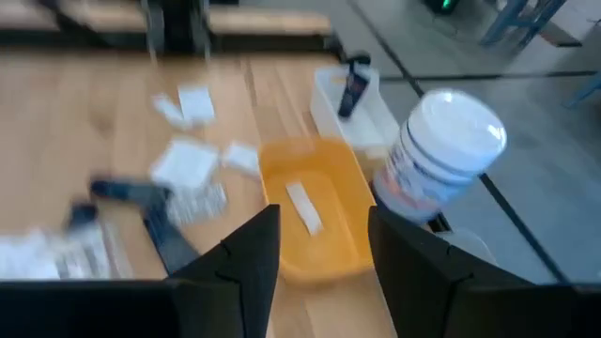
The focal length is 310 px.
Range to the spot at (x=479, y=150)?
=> The range from the camera to the spot at (x=479, y=150) is 318 mm.
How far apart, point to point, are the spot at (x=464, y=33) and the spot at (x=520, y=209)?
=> The Euclidean distance from the spot at (x=464, y=33) to the spot at (x=520, y=209) measures 2057 mm.
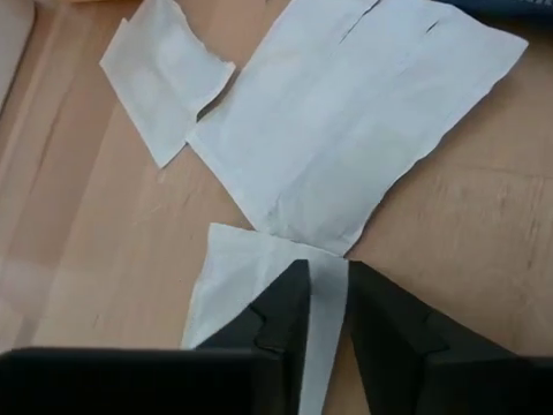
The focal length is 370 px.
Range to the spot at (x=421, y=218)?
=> The range from the camera to the spot at (x=421, y=218) is 106 mm.
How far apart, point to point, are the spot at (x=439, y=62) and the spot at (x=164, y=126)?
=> The Euclidean distance from the spot at (x=439, y=62) to the spot at (x=164, y=126) measures 113 mm.
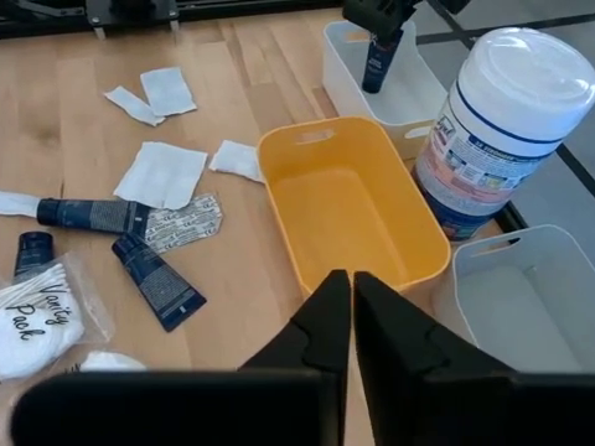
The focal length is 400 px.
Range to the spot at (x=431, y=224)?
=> The range from the camera to the spot at (x=431, y=224) is 383 mm.
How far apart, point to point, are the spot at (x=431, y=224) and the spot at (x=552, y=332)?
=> The Euclidean distance from the spot at (x=431, y=224) to the spot at (x=552, y=332) measures 184 mm.
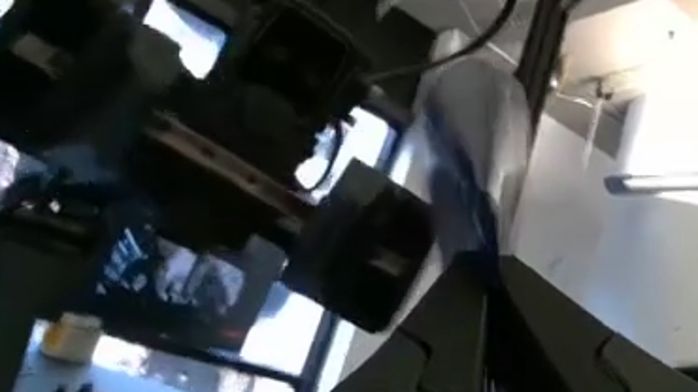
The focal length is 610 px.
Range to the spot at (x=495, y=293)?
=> The range from the camera to the spot at (x=495, y=293) is 88 mm.
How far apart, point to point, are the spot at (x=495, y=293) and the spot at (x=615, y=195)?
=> The Euclidean distance from the spot at (x=495, y=293) to the spot at (x=615, y=195) measures 3524 mm.
